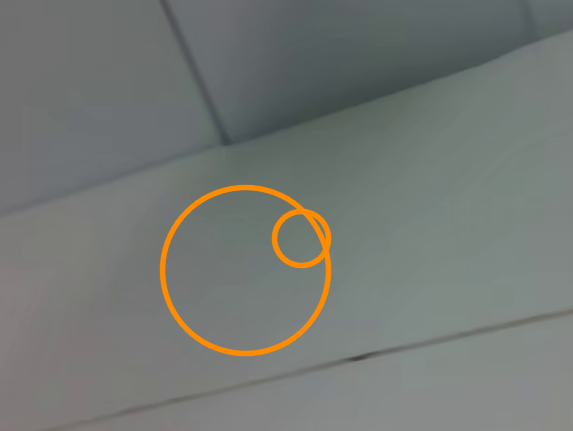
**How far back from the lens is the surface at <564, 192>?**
approx. 520 mm

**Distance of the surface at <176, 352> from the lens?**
approx. 540 mm

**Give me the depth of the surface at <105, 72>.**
approx. 1051 mm

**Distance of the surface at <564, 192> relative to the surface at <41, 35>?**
approx. 738 mm

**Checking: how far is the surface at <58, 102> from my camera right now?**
approx. 1088 mm

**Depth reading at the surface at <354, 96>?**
approx. 983 mm

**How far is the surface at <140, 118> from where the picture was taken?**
approx. 1067 mm

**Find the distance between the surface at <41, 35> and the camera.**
approx. 1051 mm

